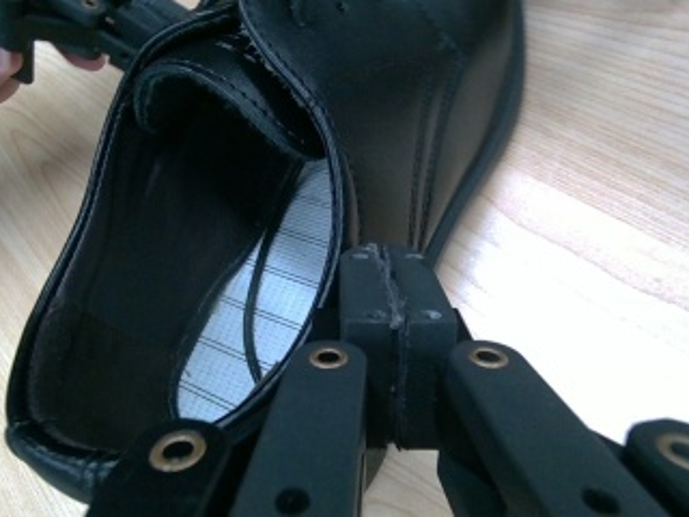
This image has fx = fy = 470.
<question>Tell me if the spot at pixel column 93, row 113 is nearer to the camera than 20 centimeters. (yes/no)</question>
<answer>no</answer>
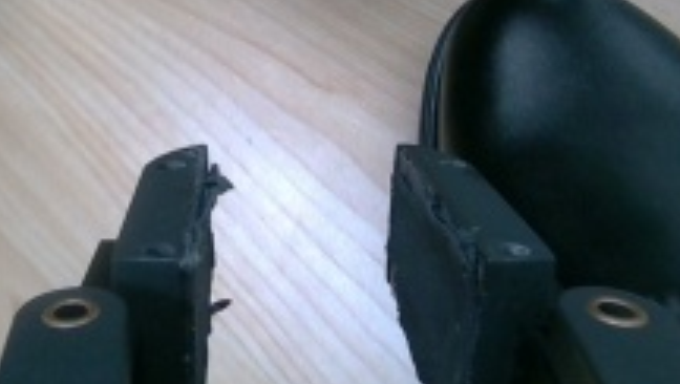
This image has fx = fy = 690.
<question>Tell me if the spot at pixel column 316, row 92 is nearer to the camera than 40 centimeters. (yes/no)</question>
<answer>yes</answer>
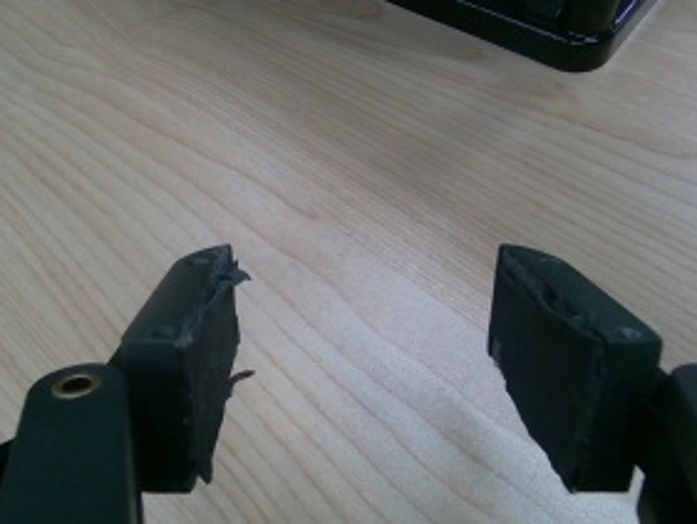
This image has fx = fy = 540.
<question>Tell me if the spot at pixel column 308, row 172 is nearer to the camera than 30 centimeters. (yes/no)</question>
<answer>yes</answer>
